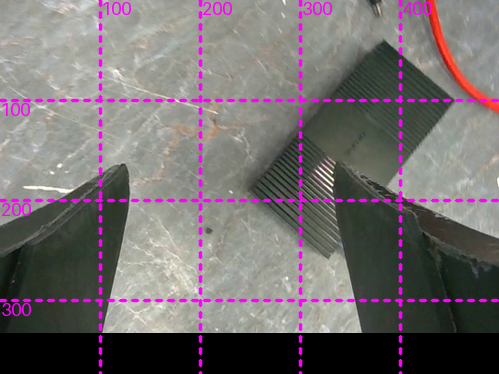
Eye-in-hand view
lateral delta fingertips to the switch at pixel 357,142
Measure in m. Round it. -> Right 0.08 metres
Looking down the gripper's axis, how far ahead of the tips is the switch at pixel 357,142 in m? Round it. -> 0.08 metres
